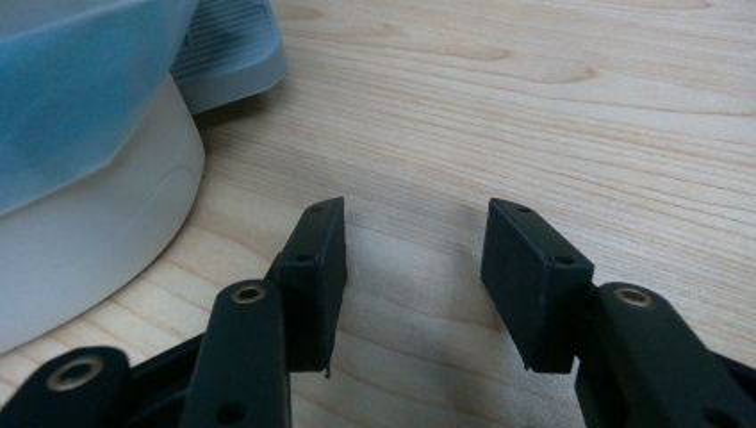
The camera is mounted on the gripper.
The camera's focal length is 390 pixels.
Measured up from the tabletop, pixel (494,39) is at 0 cm.
